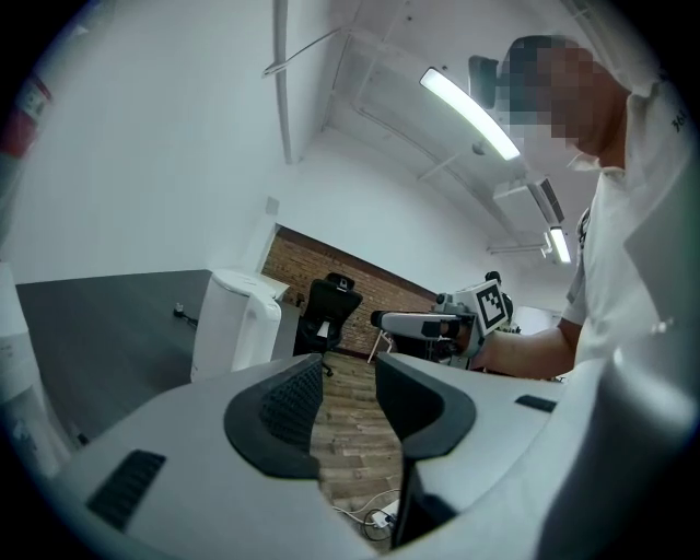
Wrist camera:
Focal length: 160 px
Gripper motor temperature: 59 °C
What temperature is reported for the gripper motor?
59 °C
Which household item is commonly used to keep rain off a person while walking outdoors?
An umbrella
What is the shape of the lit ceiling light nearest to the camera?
Long and narrow
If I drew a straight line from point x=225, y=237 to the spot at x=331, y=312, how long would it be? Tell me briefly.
Roughly 1.16 m in a straight line.
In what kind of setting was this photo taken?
It was taken in an indoor room with white walls, a section of brick wall and a wood-look floor.
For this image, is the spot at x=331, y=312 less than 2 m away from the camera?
Yes.
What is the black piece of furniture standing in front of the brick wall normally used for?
Sitting on
